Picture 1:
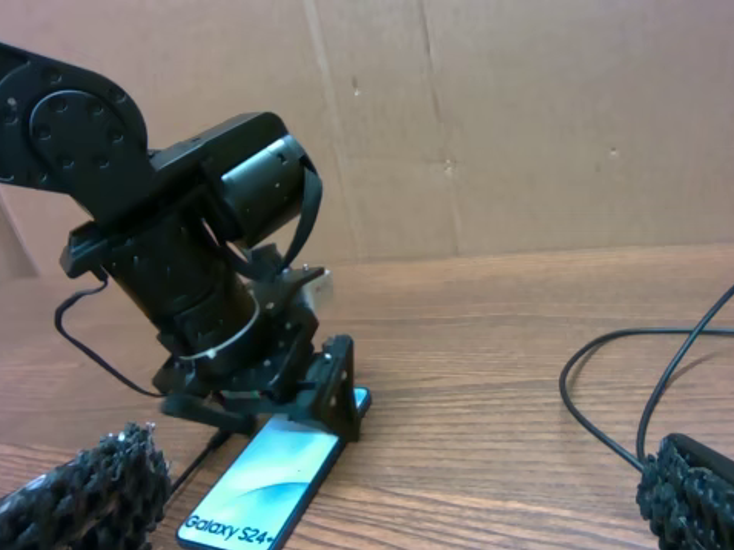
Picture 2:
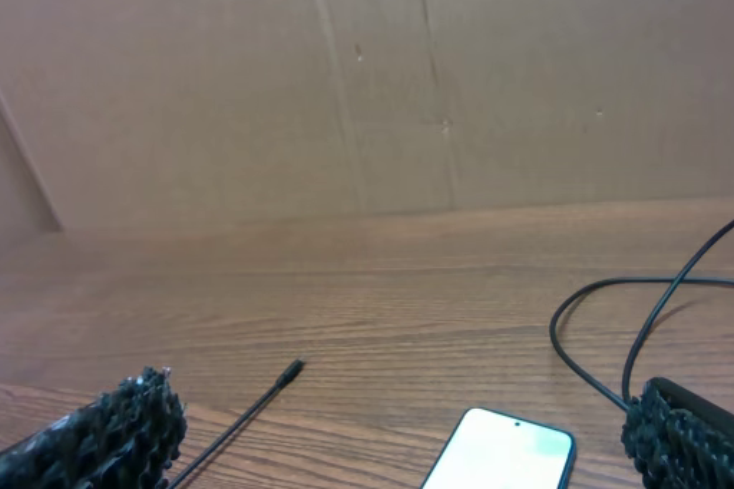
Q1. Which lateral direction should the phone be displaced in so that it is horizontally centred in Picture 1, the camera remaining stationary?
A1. right

